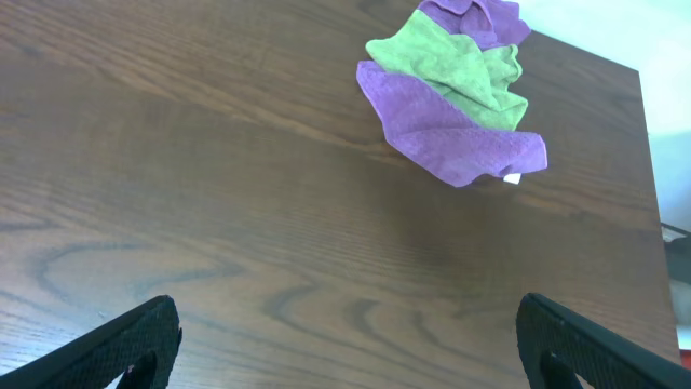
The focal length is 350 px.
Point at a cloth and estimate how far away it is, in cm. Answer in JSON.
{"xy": [461, 150], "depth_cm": 44.1}
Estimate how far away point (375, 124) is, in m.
0.490
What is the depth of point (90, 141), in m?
0.395
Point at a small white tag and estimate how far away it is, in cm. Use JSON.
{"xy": [512, 178], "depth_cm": 51.1}
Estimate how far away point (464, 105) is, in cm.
52.3
